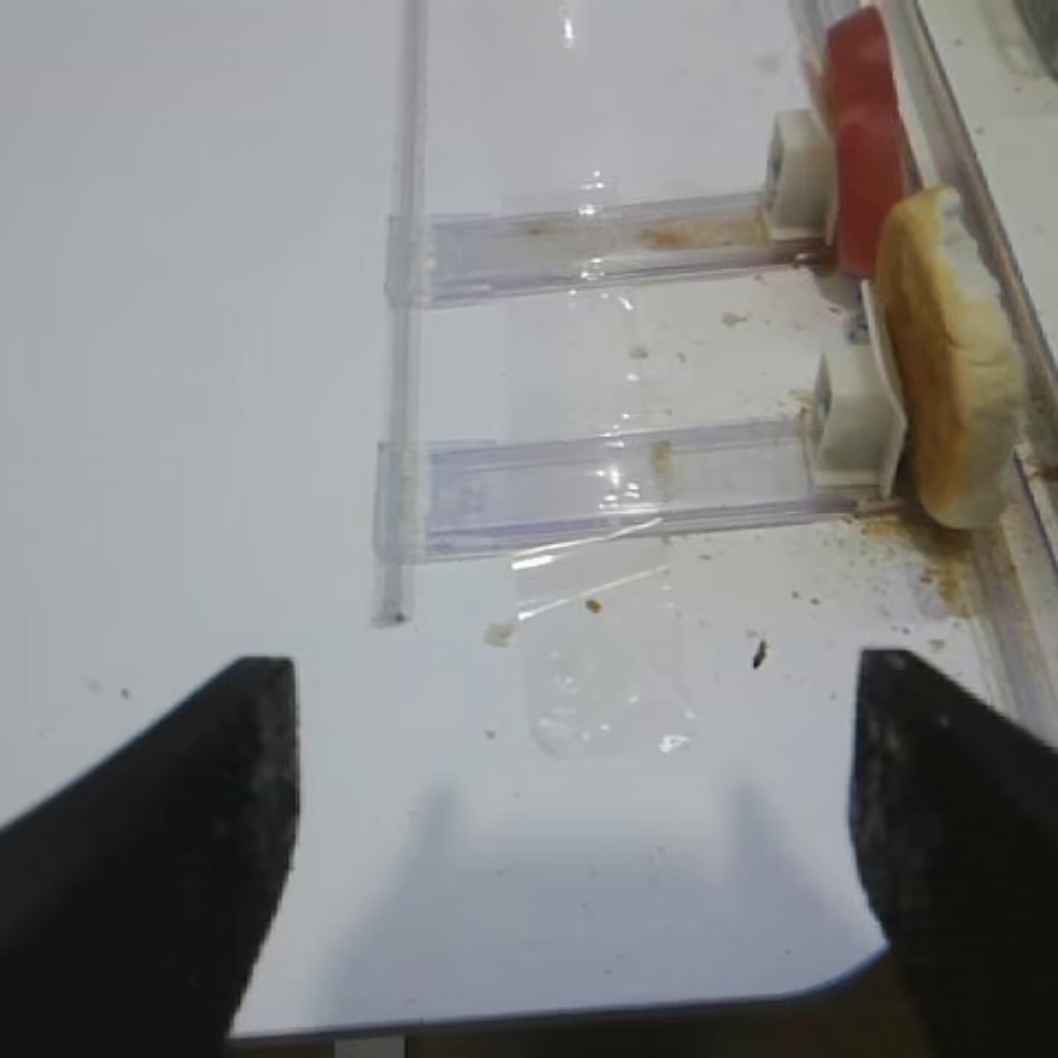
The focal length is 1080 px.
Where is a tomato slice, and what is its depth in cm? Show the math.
Position in the image: (860, 87)
Edge pixels: (836, 144), (902, 139)
Size in the image = sqrt((902 - 836)^2 + (144 - 139)^2) = 66 px
Physical size: about 1.9 cm
Depth = focal length * physical size / size in the image = 1080 * 1.9 / 66 = 31.1 cm
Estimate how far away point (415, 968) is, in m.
0.268
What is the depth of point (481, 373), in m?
0.374
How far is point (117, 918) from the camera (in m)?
0.074
